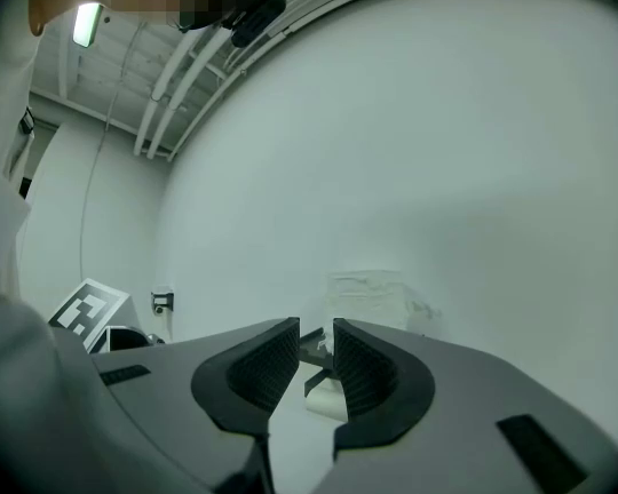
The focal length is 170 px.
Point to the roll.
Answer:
(325, 400)

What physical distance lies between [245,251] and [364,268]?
0.317m

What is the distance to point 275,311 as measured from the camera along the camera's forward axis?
360 mm

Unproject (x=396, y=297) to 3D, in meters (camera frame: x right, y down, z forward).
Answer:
(0.094, 0.057, 0.172)

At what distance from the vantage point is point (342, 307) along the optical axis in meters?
0.181

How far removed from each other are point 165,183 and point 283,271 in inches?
93.82

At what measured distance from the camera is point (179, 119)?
1.260 meters

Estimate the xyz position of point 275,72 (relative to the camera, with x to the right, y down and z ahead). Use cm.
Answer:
(-18.8, -87.4, 61.9)

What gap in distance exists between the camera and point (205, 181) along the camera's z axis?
0.754 m

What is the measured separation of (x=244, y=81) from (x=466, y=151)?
1405 millimetres

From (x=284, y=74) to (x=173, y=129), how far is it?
5.319 ft

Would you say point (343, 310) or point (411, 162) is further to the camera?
point (411, 162)

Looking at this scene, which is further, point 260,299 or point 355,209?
point 260,299

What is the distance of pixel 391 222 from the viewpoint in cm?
25.1

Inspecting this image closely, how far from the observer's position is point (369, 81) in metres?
0.305

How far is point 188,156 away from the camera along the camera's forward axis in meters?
1.200

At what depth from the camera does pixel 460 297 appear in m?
0.181

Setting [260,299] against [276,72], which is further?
[276,72]
